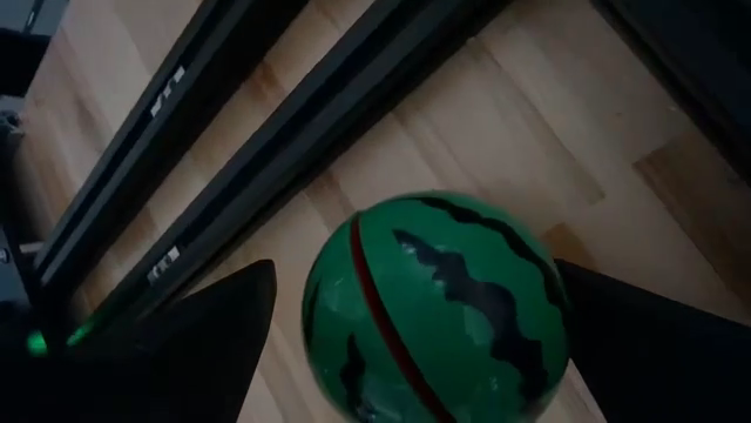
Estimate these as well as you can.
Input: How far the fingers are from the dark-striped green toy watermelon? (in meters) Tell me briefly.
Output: 0.038 m, roughly.
